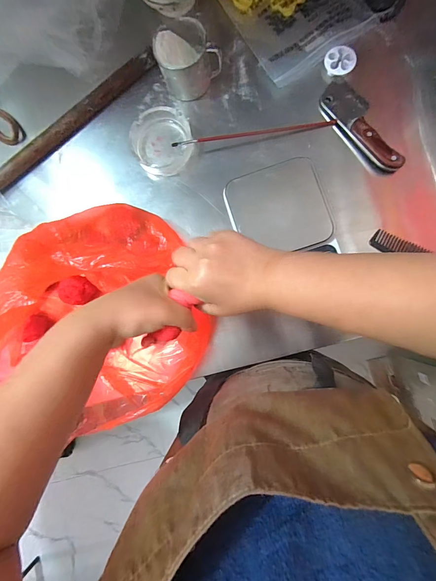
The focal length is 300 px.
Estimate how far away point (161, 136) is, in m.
0.487
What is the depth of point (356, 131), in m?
0.461
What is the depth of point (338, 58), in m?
0.480
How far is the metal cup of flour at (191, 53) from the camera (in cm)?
48.7
